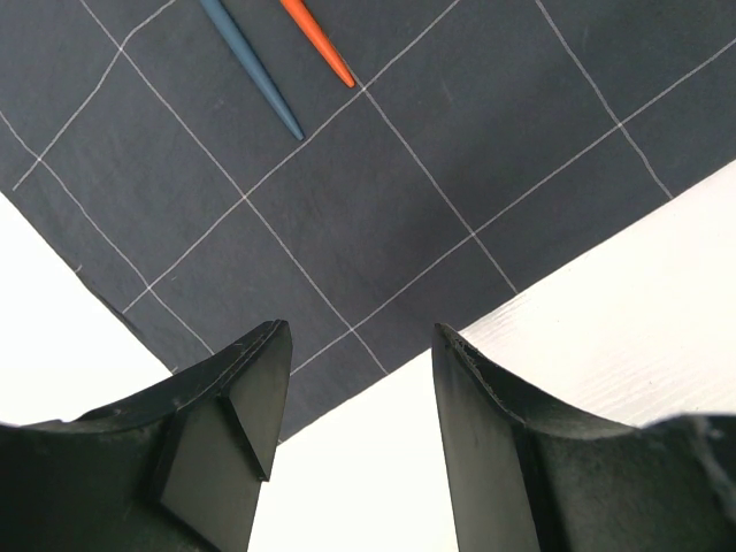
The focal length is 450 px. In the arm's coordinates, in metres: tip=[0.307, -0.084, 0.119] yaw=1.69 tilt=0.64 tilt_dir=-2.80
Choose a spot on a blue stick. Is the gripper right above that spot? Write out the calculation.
Blue stick: at (244, 56)
Spot straight below the gripper: (397, 260)
Gap right in the image ≈ -0.081 m
Gap up in the image ≈ 0.105 m
Image right, in the arm's axes = (cos(yaw), sin(yaw)) = (cos(1.69), sin(1.69)) = (-0.119, 0.993)
Image up, in the arm's axes = (-sin(yaw), cos(yaw)) = (-0.993, -0.119)
Move = gap right · image right + gap up · image up = -0.081 · (-0.119, 0.993) + 0.105 · (-0.993, -0.119) = (-0.095, -0.093) m
Goal = tip + move = (0.307, -0.084) + (-0.095, -0.093) = (0.212, -0.177) m
Length of the move = √((-0.095)² + (-0.093)²) = 0.133 m
Lined up (within 0.02 m)? 0.133 ≥ 0.02, so no
